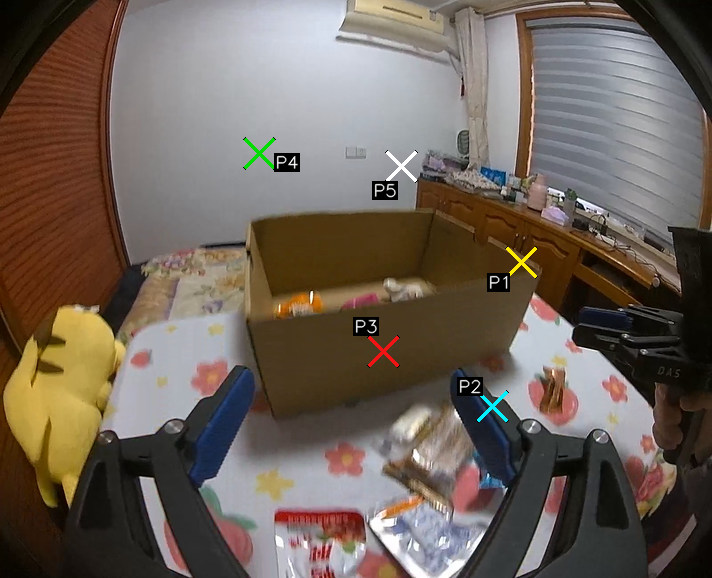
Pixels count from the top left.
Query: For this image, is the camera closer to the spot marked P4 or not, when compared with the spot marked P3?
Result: No
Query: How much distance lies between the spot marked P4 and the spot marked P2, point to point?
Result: 206.1 cm
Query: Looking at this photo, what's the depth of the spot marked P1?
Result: 28.6 cm
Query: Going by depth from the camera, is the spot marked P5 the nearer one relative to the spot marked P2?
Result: No
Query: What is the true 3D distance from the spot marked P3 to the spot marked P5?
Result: 225.2 cm
